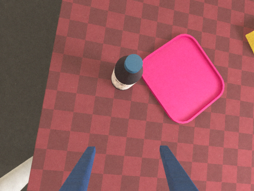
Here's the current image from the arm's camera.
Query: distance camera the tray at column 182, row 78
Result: Roughly 0.445m.
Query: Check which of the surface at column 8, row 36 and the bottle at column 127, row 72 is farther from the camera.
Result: The surface at column 8, row 36.
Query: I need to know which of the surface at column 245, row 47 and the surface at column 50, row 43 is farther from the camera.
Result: The surface at column 50, row 43.
